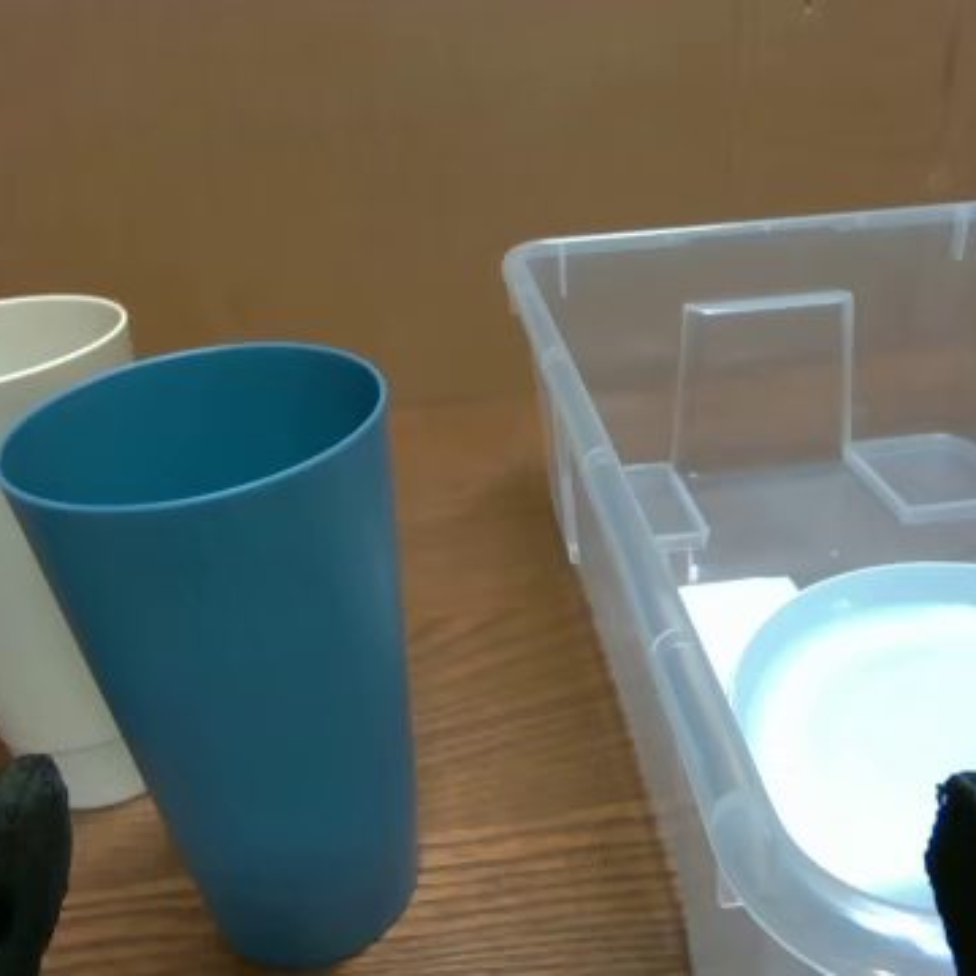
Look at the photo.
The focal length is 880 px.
If you pull the dark cup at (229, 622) toward the centre of the photo, on which side of it are you, left or right?
A. left
B. right
B
In the camera image, if the gripper moves a little to the right, is it moving away from or toward the dark cup?
A. away from
B. toward
A
To push the container at (858, 391) off the nearer of the photo's left and right edges, which side of it do I poke, right or left?
A. right
B. left
B
